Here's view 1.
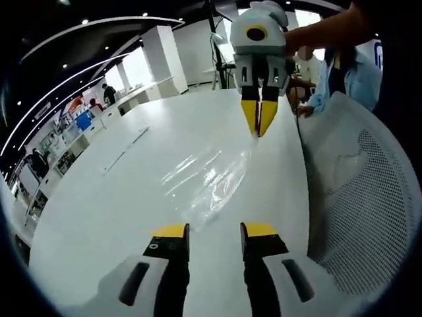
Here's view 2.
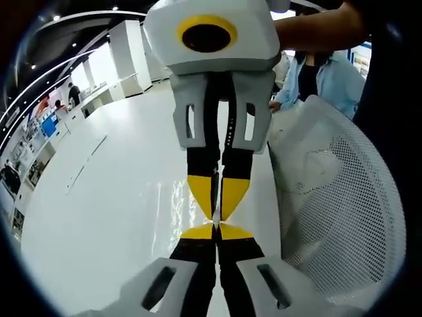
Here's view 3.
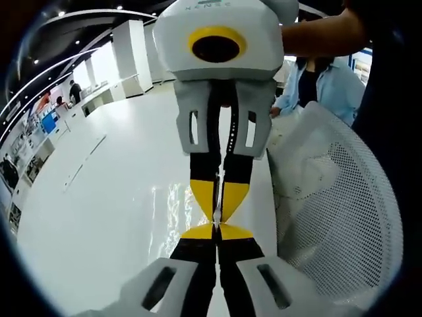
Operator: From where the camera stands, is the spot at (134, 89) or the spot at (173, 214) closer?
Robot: The spot at (173, 214).
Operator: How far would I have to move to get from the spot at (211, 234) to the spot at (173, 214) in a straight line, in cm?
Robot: 14.9 centimetres.
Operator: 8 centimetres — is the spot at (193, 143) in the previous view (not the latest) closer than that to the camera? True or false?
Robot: False.
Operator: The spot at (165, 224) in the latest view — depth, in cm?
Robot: 20.7 centimetres.
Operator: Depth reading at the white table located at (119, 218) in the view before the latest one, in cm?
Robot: 21.1 centimetres.
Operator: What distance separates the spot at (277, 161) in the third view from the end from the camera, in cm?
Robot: 27.9 centimetres.
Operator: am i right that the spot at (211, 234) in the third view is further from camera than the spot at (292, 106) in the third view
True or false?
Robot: False.
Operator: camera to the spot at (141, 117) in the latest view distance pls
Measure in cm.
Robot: 51.7 centimetres.
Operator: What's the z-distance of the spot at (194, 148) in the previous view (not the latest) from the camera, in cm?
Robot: 11.7 centimetres.
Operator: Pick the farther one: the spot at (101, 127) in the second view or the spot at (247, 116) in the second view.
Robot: The spot at (101, 127) in the second view.
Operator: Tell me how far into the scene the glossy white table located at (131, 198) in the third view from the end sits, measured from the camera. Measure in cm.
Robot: 28.1 centimetres.
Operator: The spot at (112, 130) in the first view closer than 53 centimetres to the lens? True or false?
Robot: False.
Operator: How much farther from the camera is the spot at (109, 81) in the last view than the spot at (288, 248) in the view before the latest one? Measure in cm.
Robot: 256.3 centimetres.
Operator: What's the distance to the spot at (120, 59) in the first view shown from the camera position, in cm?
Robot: 365.1 centimetres.
